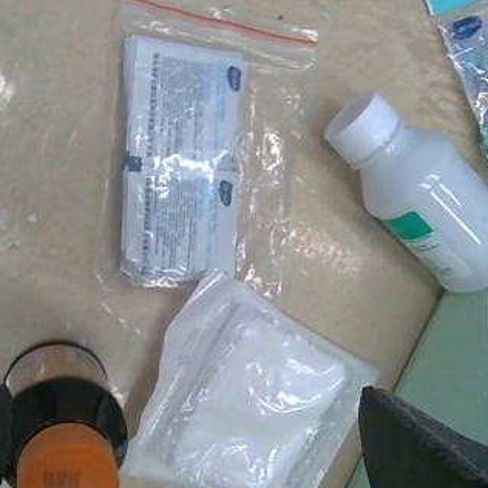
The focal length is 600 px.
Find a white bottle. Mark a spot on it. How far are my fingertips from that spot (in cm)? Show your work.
Where the fingertips would meet: at (183, 398), depth: about 14.8 cm
White bottle: at (420, 189), depth: about 25.1 cm
Ahead = object depth - fingertip depth = 25.1 - 14.8 = 10.3 cm
Right of the fingertips: about 9.3 cm
Down from the fingertips: about -7.0 cm
Total distance = sqrt(ahead^2 + right^2 + down^2) = sqrt(10.3^2 + 9.3^2 + (-7.0)^2) = 15.5 cm
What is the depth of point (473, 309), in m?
0.279
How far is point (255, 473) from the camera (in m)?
0.278
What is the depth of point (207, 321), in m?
0.265
